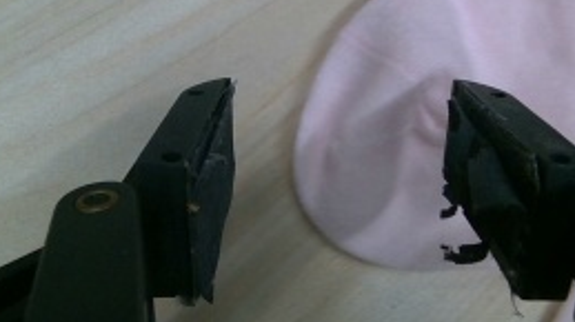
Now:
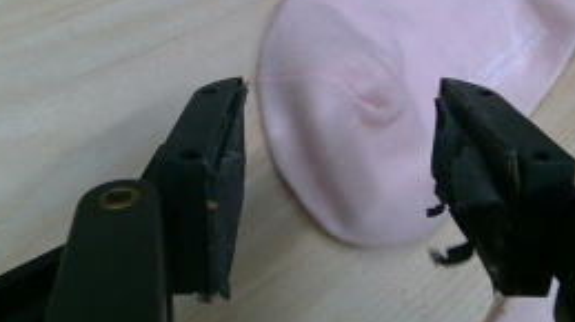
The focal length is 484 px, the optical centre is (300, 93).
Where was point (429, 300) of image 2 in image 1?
[449, 315]
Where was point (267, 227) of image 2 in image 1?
[274, 241]
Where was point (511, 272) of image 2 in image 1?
on the gripper
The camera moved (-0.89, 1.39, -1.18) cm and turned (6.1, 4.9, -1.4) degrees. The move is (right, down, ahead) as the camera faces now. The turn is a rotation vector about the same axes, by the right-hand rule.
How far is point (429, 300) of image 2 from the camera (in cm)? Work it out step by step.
In image 1: (449, 315)
Lens distortion: small
Without the rotation = (449, 315) rotated by (-6.1, -4.9, 1.4) degrees = (406, 378)
Shift in y = 378 - 300 = 78 px
Pixels from centre = 378 - 93 = 285 px
Depth = (focal length × move down - pixels from centre × move ahead) / shift = (484 × 1.39 - 285 × (-1.18)) / 78 = (672.76 - (-336.3)) / 78 = 1009.06 / 78 = 12.9 cm
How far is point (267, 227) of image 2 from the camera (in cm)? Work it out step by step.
In image 1: (274, 241)
Lens distortion: small
Without the rotation = (274, 241) rotated by (-6.1, -4.9, 1.4) degrees = (226, 300)
Shift in y = 300 - 227 = 73 px
Pixels from centre = 300 - 93 = 207 px
Depth = (focal length × move down - pixels from centre × move ahead) / shift = (484 × 1.39 - 207 × (-1.18)) / 73 = (672.76 - (-244.26)) / 73 = 917.02 / 73 = 12.6 cm
